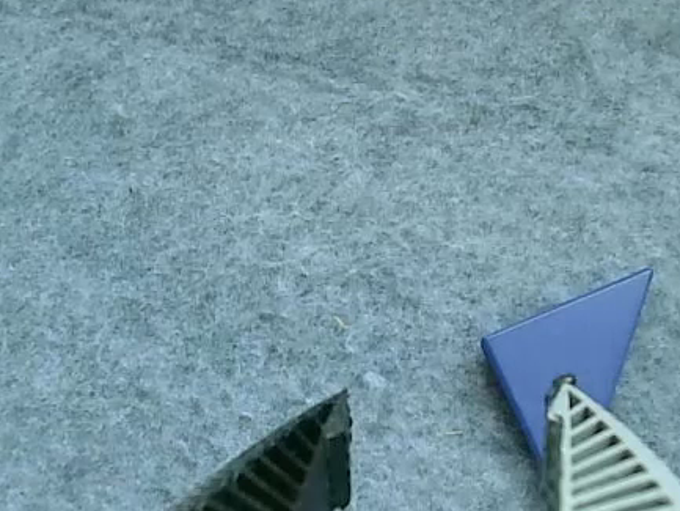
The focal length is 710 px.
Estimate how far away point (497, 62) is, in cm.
21.2
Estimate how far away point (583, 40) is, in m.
0.212
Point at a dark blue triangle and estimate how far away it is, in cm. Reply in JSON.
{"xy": [573, 351], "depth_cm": 17.2}
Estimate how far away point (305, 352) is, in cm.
18.9
